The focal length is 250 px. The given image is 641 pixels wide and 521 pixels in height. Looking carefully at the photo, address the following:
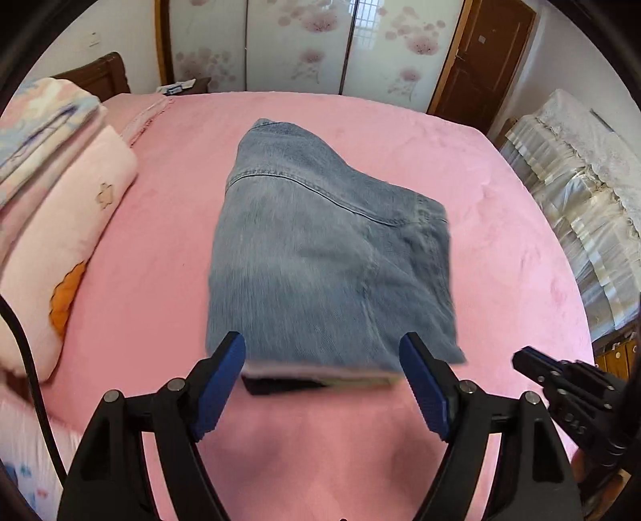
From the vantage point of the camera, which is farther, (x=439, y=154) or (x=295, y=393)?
(x=439, y=154)

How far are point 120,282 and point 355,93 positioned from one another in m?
1.754

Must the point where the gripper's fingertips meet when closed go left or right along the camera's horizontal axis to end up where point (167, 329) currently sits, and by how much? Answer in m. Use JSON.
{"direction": "left", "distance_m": 0.281}

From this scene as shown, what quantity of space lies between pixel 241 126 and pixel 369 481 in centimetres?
105.1

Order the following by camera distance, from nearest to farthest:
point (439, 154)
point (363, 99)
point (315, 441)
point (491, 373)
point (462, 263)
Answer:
1. point (315, 441)
2. point (491, 373)
3. point (462, 263)
4. point (439, 154)
5. point (363, 99)

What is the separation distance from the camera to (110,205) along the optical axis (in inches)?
17.47

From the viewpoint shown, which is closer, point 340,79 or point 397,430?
point 397,430

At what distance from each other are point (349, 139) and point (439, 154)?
0.355m

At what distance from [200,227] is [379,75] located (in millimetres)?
1596

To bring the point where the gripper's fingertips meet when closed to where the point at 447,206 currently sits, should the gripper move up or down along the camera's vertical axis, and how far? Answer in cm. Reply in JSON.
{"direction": "up", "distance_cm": 21.9}

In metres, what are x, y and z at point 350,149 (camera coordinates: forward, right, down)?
(0.722, 0.100, -0.388)

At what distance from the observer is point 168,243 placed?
48.1 cm

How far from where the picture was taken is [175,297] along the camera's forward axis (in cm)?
42.2

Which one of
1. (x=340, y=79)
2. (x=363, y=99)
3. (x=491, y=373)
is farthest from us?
(x=340, y=79)

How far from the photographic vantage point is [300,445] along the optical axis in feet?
1.039

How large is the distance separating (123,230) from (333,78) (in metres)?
1.576

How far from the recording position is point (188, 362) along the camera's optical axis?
0.365m

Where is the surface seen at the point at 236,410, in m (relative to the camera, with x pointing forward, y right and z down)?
(0.336, -0.133, 0.223)

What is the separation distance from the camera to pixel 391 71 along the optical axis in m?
1.223

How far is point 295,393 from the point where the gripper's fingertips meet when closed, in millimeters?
280

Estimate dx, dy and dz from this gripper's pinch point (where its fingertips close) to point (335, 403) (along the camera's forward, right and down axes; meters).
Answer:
(0.223, 0.026, 0.176)

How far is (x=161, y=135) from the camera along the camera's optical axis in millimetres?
728

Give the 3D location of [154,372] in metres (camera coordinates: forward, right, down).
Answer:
(0.344, -0.293, 0.181)

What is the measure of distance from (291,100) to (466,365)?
1156 millimetres

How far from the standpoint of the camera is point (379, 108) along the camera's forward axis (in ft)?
3.146

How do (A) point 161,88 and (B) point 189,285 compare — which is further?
(A) point 161,88

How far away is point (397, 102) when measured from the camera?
1.436 m
